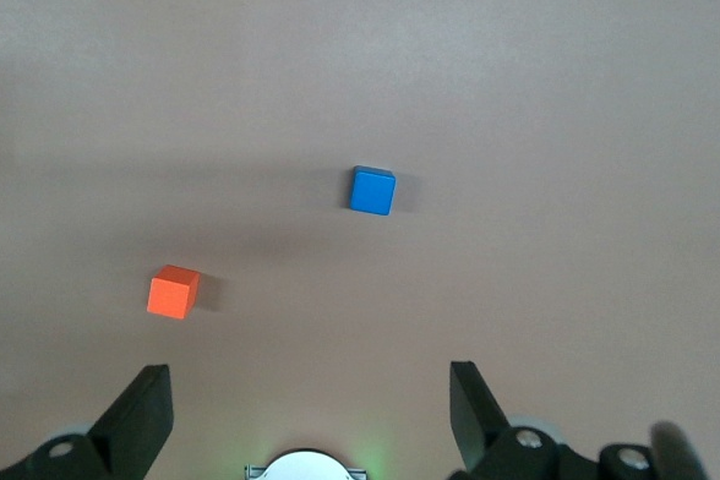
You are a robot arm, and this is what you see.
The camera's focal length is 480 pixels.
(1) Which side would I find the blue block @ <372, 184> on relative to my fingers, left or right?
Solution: right
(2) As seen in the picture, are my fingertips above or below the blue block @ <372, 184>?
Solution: Below.
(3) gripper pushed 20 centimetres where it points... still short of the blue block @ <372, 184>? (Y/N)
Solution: Y.
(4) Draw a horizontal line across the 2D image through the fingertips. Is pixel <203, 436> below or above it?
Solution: Below.
